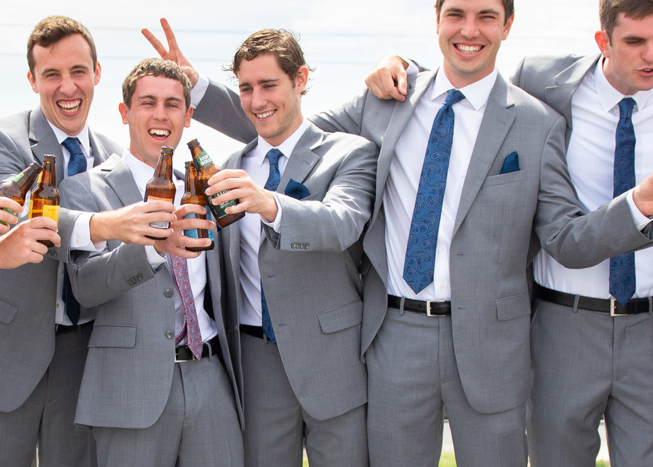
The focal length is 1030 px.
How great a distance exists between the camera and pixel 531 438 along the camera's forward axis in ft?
12.6

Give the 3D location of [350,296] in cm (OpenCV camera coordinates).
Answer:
(8, 23, 370)

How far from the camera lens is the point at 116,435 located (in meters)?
3.44

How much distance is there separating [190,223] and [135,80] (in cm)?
60

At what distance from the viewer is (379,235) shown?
3.76 metres

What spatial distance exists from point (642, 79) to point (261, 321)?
1.58 metres

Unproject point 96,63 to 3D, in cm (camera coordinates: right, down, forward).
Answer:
(-89, -66, 400)

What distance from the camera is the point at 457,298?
3.61 m

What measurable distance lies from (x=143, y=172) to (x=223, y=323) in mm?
599

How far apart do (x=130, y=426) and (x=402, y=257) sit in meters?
1.13

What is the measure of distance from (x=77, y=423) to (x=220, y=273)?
0.72 m

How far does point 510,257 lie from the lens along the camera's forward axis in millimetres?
3683

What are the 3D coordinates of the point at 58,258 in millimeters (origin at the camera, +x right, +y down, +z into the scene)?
(-933, 87, 3555)

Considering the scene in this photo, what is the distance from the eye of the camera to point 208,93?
4.41 m

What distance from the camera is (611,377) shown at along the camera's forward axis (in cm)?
369

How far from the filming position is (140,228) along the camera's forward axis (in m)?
3.24

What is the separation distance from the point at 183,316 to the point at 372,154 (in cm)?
92

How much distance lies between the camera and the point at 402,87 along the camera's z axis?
3.95 m
